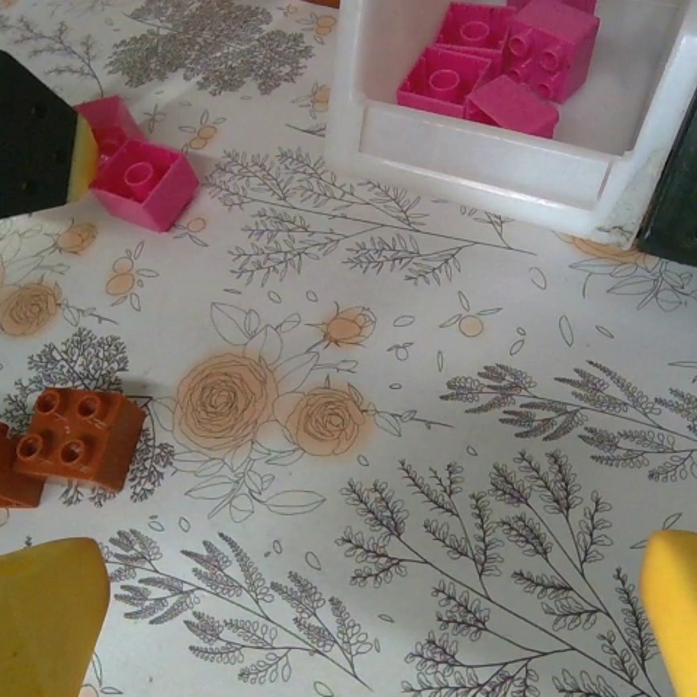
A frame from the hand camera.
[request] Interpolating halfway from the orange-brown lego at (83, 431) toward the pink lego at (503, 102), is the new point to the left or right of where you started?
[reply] right
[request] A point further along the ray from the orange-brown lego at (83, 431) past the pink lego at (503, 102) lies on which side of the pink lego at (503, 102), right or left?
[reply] right
